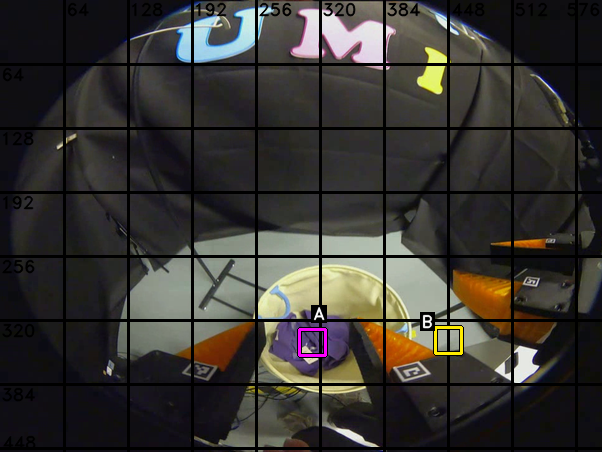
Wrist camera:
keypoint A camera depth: 0.539 metres
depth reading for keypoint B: 0.762 metres
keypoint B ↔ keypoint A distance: 0.948 metres
